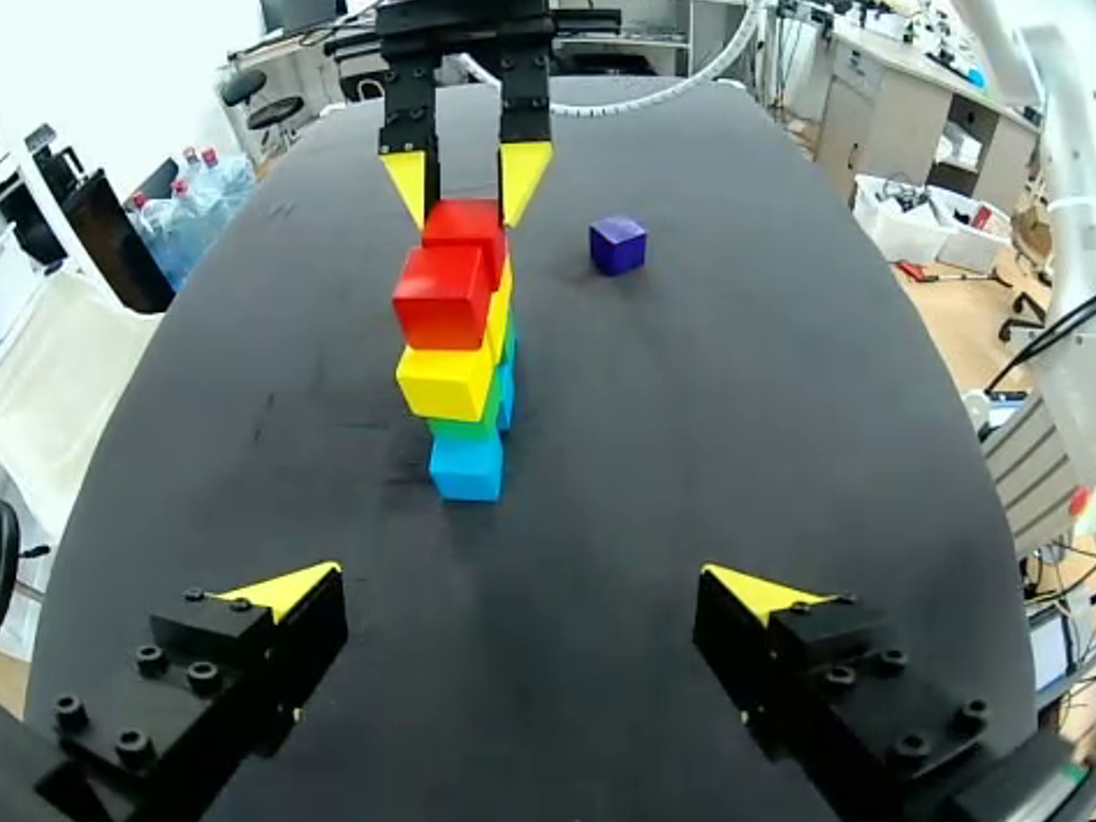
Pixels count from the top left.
If this picture were rotated 180 degrees, would the purple cube at (617,239) end up to the left or right of the red cube at (441,297)?
left
Would a stick that only spans the distance from the camera to the red cube at (441,297) be long enough to touch the purple cube at (617,239) from the camera?
no
From the viewpoint of someone looking back toward the camera, is the purple cube at (617,239) left of the yellow cube at (446,383)?
yes
